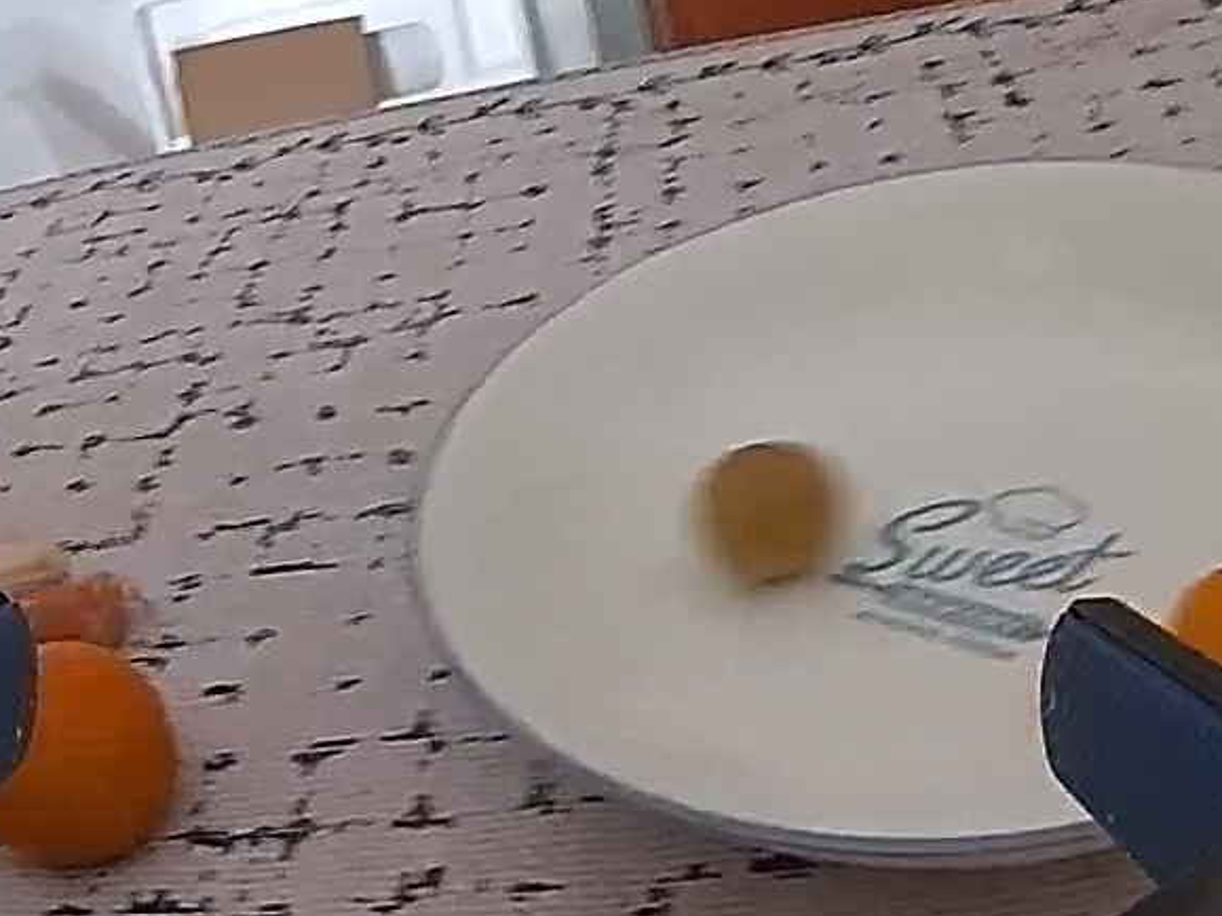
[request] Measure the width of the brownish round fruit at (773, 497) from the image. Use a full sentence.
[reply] Measured across, the brownish round fruit at (773, 497) comes to 0.027 m.
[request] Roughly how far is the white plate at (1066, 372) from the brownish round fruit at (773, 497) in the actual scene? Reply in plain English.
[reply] Straight-line distance, the white plate at (1066, 372) to the brownish round fruit at (773, 497): 0.078 m.
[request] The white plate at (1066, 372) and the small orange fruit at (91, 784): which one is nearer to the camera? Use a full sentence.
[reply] From the camera's viewpoint, the closer of the white plate at (1066, 372) and the small orange fruit at (91, 784) is the small orange fruit.
